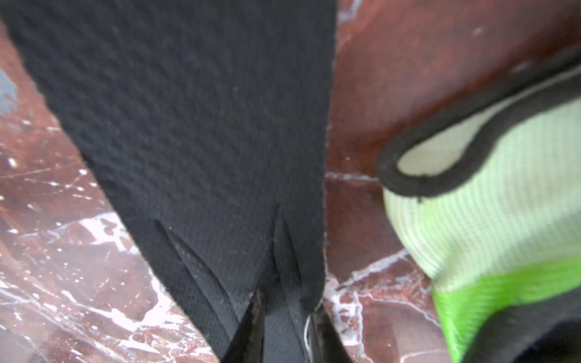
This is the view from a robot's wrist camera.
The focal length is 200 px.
* **the spot at column 356, row 213 camera range:** 7 cm.
* **range the spot at column 258, row 270 to the spot at column 117, row 344:** 16 cm.
* **range offset the spot at column 117, row 344 behind the spot at column 404, row 240:** 9 cm.
* **the spot at column 258, row 270/the spot at column 65, row 286 closer to camera:** The spot at column 258, row 270.
* **camera depth of the spot at column 189, row 246:** 8 cm.
